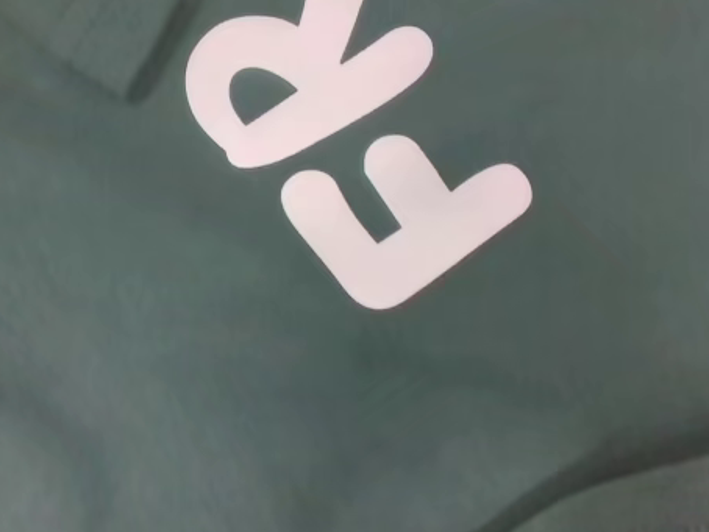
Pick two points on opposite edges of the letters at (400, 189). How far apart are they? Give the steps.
Real span ≈ 3.2 cm
Endpoints: (369, 147), (456, 263)
Span in the image = √((456 - 369)² + (263 - 147)²) = 145 px
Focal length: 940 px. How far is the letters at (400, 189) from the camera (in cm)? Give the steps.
Distance from the camera = focal length · real span / span in the image = 940 · 3.2 / 145 = 20.7 cm
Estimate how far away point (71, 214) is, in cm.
20.5
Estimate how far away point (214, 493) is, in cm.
20.1
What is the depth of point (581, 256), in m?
0.208
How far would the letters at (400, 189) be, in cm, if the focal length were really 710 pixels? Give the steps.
Distance from the camera = focal length · real span / span in the image = 710 · 3.2 / 145 = 15.7 cm
